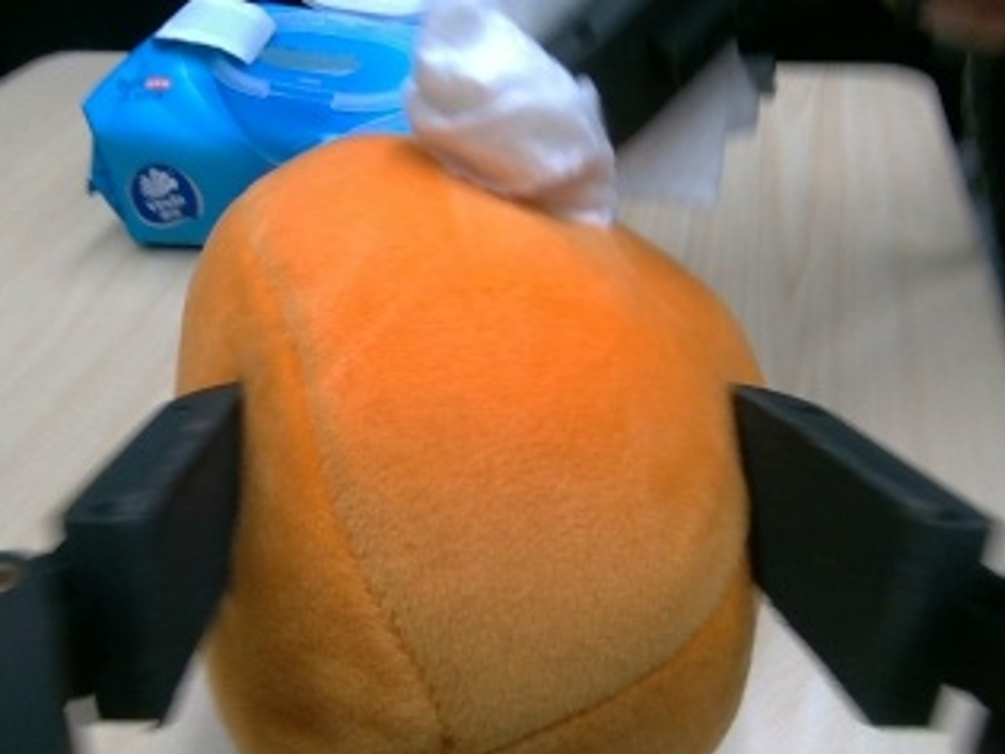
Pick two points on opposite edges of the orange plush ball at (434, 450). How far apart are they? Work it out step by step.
True span ≈ 6.0 cm
Endpoints: (246, 450), (733, 450)
Apparent span = 733 − 246 = 487 px
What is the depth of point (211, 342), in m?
0.093
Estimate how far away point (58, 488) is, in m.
0.230
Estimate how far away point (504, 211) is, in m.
0.106
